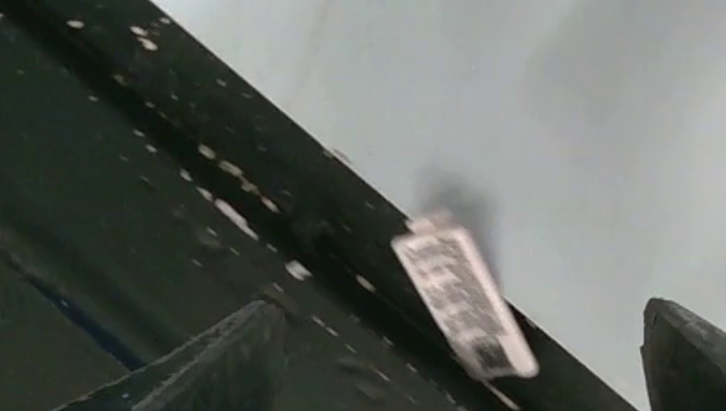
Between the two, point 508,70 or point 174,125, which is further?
point 174,125

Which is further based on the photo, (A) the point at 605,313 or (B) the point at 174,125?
(B) the point at 174,125

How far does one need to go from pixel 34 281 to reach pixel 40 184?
31 mm

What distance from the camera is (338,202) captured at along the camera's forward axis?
0.762 ft

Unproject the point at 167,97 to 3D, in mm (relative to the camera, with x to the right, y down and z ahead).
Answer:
(-59, -33, 246)

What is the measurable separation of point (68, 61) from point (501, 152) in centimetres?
13.6

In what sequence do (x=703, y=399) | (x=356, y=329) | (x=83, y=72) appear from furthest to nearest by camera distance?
1. (x=83, y=72)
2. (x=356, y=329)
3. (x=703, y=399)

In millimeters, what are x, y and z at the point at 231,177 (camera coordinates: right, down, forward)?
(-39, -8, 241)

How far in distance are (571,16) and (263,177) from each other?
0.102 m

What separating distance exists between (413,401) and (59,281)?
11.8 cm

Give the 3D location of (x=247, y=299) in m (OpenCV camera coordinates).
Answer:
(-0.034, 0.028, 0.237)

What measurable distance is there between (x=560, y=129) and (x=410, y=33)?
0.050 metres

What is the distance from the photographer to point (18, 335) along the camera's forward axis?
0.259 metres

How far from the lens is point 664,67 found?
0.198 metres

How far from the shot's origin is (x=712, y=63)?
0.194m

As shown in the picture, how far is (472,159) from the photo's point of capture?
215mm

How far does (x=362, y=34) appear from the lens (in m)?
0.222

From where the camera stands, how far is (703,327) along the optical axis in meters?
0.118

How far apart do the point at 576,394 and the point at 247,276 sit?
0.103m

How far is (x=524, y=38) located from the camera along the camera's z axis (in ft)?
0.683

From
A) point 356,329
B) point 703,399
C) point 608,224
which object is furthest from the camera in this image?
point 356,329

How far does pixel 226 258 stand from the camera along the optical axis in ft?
0.780
